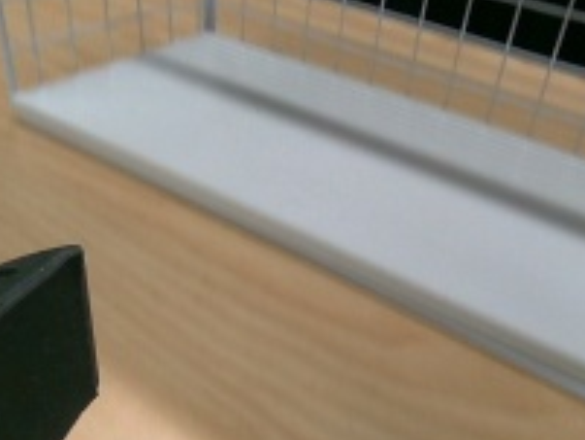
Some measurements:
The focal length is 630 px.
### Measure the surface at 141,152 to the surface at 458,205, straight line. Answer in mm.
149 millimeters

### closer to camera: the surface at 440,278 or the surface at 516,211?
the surface at 440,278

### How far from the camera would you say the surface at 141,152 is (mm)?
302 millimeters

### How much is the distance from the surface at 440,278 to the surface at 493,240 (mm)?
38 millimeters

